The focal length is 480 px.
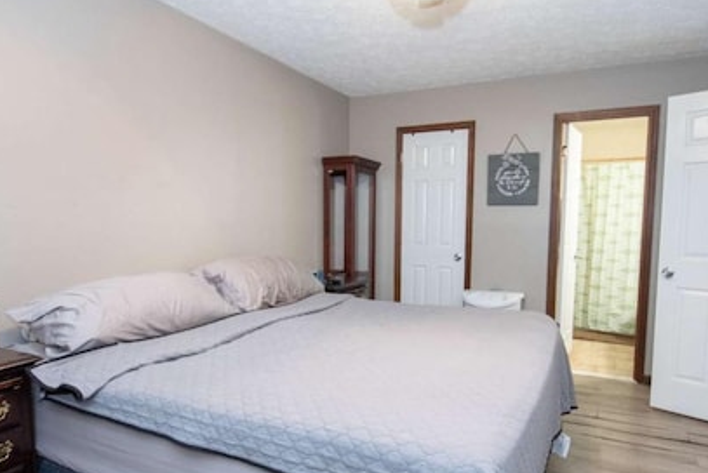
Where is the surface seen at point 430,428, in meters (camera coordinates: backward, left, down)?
(-1.28, -0.21, 0.52)

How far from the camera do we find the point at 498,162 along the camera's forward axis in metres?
4.28

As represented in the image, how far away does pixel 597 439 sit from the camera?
2837 mm

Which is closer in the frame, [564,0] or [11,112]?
[11,112]

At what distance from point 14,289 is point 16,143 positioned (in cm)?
64

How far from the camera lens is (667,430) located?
298 centimetres

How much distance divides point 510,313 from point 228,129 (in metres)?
2.19

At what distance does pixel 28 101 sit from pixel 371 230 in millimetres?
3096

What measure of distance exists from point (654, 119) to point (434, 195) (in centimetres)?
184

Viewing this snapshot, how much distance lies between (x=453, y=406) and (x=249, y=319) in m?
1.43

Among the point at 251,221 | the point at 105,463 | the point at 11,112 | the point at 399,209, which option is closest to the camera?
the point at 105,463

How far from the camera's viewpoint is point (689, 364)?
10.5 feet

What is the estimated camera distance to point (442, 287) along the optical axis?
4567 millimetres

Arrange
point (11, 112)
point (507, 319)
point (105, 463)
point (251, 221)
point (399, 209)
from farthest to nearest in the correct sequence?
point (399, 209) → point (251, 221) → point (507, 319) → point (11, 112) → point (105, 463)

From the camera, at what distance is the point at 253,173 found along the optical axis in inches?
139

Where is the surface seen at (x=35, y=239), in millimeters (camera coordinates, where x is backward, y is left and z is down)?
(-2171, 1444, 16)

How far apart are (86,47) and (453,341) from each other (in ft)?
7.44

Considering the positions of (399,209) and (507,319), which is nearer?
(507,319)

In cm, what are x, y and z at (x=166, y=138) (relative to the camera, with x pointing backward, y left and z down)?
(-282, 110, -57)

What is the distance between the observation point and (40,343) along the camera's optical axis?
1.96 m

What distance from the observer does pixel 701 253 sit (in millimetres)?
3167

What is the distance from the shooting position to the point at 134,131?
8.61ft
